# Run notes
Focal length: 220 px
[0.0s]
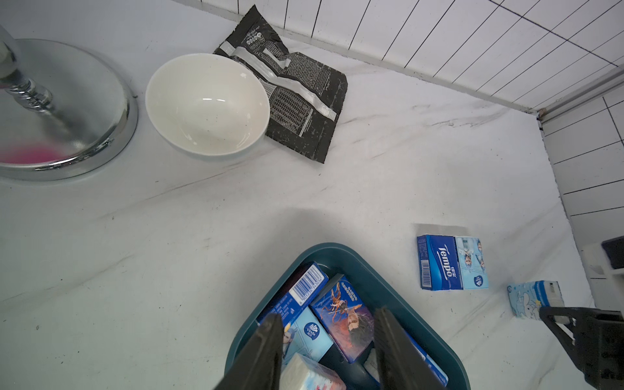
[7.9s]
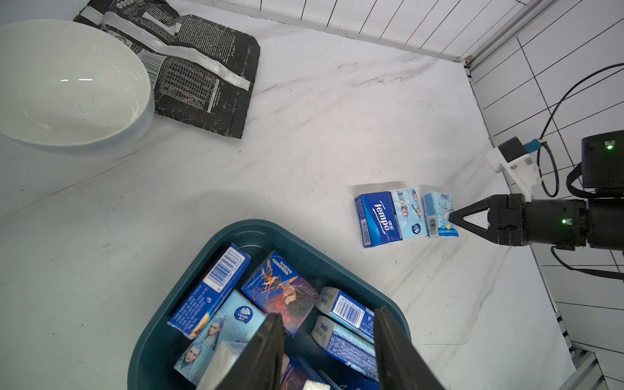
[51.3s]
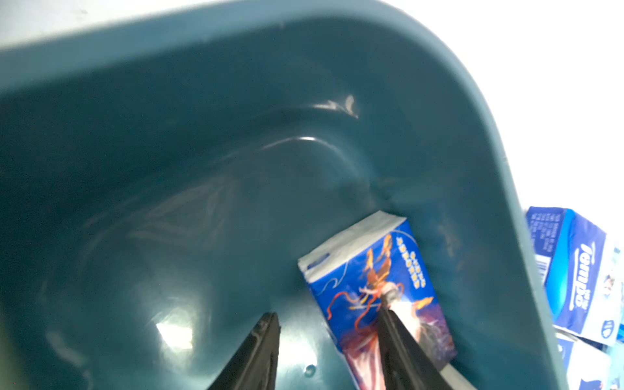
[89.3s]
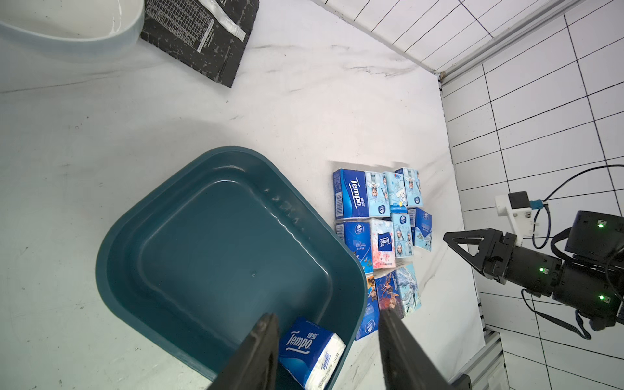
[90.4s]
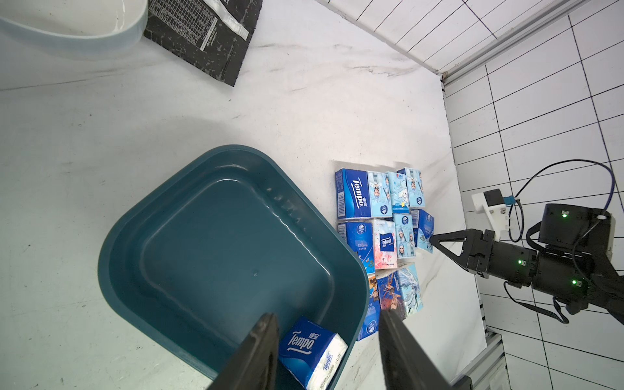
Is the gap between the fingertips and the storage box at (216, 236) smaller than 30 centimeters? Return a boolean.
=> True
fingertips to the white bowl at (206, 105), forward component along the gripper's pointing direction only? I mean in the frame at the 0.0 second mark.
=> 22.9 centimeters
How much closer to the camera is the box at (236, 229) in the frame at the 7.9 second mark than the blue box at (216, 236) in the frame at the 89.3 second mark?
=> 3.6 centimeters
